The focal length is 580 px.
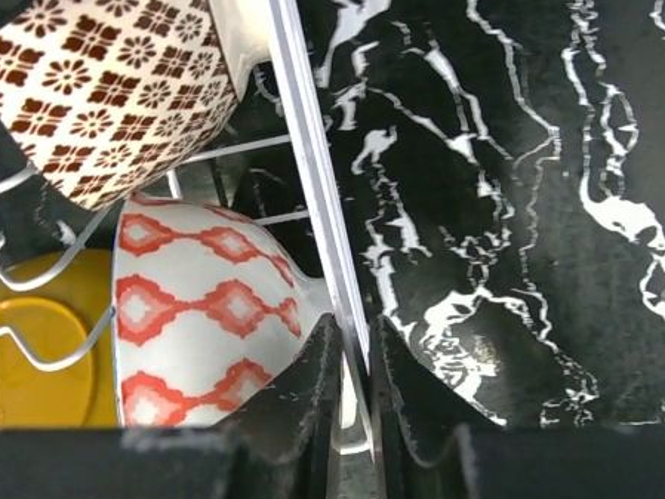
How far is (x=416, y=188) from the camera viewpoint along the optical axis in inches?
9.37

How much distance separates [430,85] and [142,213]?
0.415 ft

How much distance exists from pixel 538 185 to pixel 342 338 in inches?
5.16

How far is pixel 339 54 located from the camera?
0.754ft

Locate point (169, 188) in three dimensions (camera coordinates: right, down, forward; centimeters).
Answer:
(-7.0, -2.6, 25.5)

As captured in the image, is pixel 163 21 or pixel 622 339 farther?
pixel 622 339

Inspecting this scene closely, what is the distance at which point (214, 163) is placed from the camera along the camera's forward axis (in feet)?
0.822

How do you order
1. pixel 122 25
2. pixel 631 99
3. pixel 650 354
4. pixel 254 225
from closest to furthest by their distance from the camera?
pixel 122 25 < pixel 254 225 < pixel 631 99 < pixel 650 354

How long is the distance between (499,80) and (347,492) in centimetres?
20.2

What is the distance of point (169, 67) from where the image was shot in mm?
133

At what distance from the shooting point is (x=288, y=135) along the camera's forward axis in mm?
242

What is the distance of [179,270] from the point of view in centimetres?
14.5

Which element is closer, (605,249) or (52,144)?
(52,144)

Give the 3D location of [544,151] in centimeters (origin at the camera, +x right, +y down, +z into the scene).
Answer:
(8.4, -3.9, 22.5)

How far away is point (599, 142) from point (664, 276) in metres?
0.062

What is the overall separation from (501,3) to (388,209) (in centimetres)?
9.0

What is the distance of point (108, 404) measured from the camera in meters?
0.195

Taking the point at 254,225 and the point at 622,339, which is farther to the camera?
the point at 622,339

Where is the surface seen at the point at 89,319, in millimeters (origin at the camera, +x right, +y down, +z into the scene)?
(-87, 25, 211)

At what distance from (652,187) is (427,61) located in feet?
0.333

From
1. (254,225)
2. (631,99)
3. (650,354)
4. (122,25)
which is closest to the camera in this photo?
(122,25)

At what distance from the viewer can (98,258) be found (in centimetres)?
23.5

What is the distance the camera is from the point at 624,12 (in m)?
0.207
